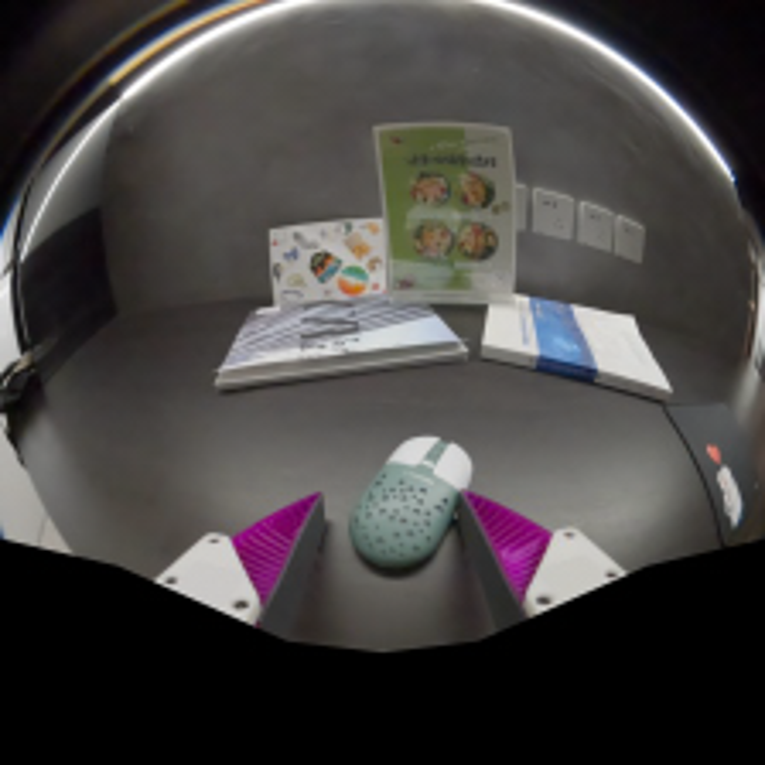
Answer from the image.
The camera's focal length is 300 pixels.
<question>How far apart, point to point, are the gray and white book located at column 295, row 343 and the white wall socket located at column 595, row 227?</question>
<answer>59 cm</answer>
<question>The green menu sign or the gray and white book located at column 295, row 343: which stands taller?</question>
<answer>the green menu sign</answer>
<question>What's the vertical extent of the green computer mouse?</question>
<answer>4 cm</answer>
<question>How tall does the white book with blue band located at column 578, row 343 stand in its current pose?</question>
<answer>3 cm</answer>
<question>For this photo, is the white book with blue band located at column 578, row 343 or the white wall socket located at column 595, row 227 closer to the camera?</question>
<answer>the white book with blue band</answer>
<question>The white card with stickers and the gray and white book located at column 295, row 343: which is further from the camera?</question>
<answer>the white card with stickers</answer>
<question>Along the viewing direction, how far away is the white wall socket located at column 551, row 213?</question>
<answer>42 cm</answer>
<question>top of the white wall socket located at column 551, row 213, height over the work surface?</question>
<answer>23 cm</answer>
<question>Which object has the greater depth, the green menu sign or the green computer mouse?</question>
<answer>the green menu sign</answer>
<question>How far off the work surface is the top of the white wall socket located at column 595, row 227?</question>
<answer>23 cm</answer>
